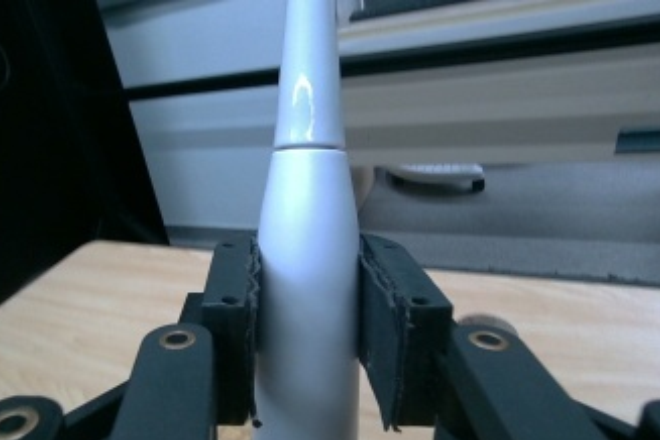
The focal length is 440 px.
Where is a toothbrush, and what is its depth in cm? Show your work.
Location: (305, 438)
Edge pixels: (259, 241), (358, 242)
Size in pixels = √((358 - 259)² + (242 - 241)²) = 99 px
True size ≈ 2.2 cm
Distance = focal length · true size / size in pixels = 440 · 2.2 / 99 = 9.8 cm
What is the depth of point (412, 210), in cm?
163.7
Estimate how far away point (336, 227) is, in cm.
9.4
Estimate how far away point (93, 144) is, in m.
1.46
